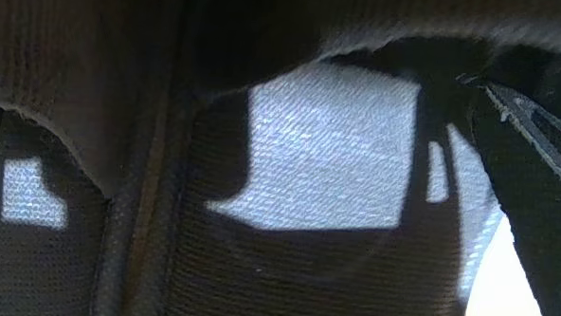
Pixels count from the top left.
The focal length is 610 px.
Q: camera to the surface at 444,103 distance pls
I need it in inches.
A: approx. 4.0 in
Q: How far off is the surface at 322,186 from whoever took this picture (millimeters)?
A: approx. 102 mm
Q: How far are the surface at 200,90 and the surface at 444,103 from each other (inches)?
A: approx. 1.5 in
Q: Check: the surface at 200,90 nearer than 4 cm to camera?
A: no
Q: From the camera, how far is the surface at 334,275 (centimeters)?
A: approx. 10.6 cm
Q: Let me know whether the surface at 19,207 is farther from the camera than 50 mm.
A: yes
